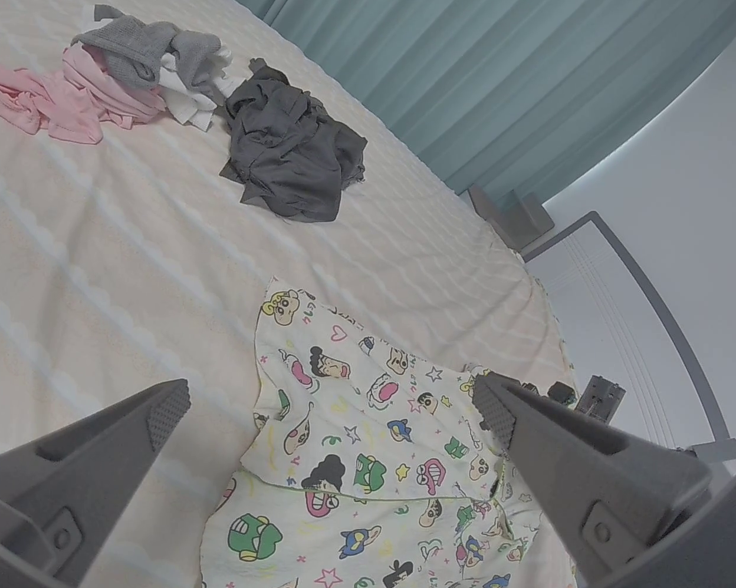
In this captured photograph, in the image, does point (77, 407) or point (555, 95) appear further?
point (555, 95)

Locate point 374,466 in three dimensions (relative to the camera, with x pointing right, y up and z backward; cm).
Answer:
(1.1, -20.8, -35.1)

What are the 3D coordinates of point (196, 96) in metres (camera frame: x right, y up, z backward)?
(-0.251, 0.285, -0.344)

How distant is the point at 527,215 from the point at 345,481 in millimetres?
1543

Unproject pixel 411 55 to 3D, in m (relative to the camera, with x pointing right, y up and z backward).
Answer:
(0.230, 1.059, -1.118)

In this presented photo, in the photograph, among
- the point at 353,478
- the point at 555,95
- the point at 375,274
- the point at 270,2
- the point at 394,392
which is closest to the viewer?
the point at 353,478

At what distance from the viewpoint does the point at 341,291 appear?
1.497 ft

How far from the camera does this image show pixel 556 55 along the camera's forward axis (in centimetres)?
102.4

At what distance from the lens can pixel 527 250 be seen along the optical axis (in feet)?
4.95

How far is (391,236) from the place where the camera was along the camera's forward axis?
2.155 ft

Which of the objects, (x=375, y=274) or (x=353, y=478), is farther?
(x=375, y=274)

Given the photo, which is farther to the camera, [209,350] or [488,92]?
[488,92]

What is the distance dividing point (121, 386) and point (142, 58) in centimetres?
37.2

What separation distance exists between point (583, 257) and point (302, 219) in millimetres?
1282

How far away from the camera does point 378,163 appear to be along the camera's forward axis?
84.3 centimetres

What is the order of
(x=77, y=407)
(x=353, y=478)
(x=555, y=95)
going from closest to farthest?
(x=77, y=407) < (x=353, y=478) < (x=555, y=95)

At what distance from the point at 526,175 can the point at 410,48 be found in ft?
3.10

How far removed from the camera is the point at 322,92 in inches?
32.61

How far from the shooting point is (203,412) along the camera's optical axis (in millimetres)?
243

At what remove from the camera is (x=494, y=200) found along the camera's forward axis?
5.521ft

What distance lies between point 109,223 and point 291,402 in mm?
269

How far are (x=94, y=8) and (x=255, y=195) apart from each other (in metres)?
0.51

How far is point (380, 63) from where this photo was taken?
1.16 meters
